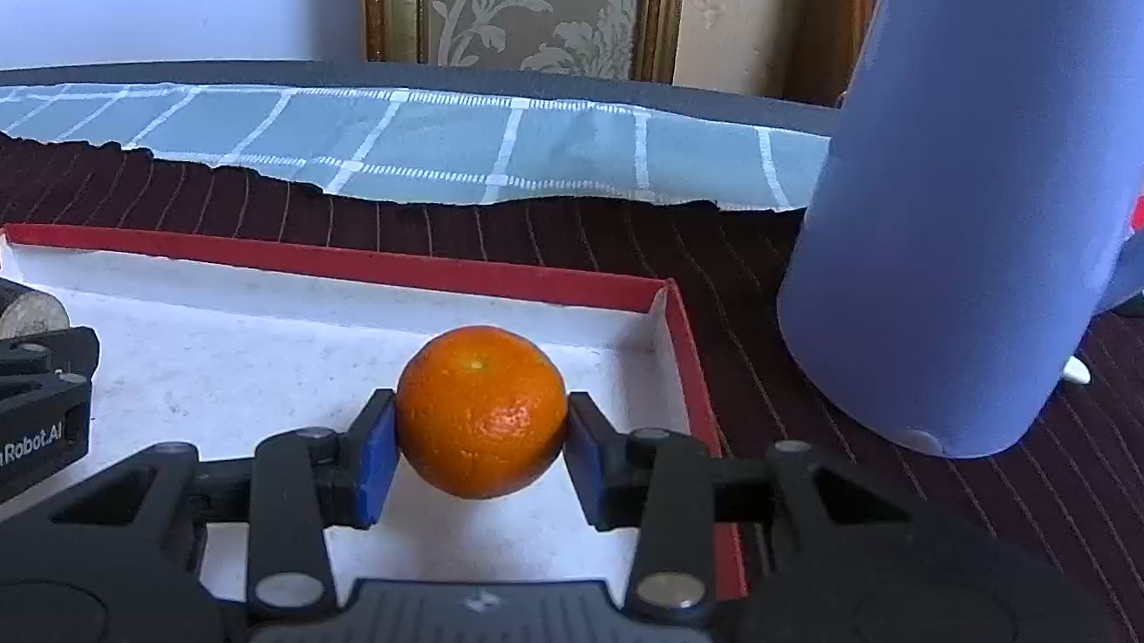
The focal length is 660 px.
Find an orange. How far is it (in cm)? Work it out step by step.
Position in the image: (480, 399)
Edge pixels: (396, 412), (566, 412)
Size in pixels = 566 - 396 = 170 px
Actual size ≈ 3.5 cm
Depth = focal length * actual size / size in pixels = 660 * 3.5 / 170 = 13.6 cm
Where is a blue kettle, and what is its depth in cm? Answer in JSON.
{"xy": [963, 241], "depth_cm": 17.7}
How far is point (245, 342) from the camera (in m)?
0.250
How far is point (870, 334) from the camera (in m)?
0.215
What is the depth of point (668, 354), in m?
0.226
